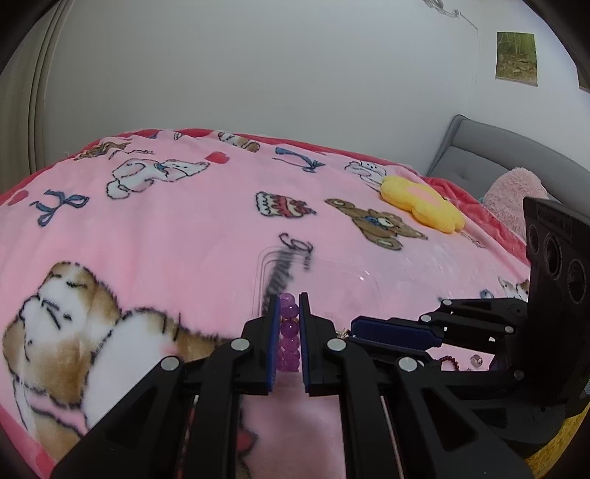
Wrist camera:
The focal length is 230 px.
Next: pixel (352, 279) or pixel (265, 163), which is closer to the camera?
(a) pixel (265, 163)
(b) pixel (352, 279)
(b) pixel (352, 279)
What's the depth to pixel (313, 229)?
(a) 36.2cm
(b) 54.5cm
(a) 36.2cm
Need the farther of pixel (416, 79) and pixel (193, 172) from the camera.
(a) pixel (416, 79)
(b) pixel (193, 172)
(a) pixel (416, 79)
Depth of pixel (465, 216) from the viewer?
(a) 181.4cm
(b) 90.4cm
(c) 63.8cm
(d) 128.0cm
(c) 63.8cm
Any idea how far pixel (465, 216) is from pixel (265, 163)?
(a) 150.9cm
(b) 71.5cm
(b) 71.5cm
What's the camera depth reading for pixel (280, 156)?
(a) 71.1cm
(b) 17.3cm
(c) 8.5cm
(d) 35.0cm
(a) 71.1cm
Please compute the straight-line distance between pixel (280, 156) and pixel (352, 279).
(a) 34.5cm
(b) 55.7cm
(b) 55.7cm
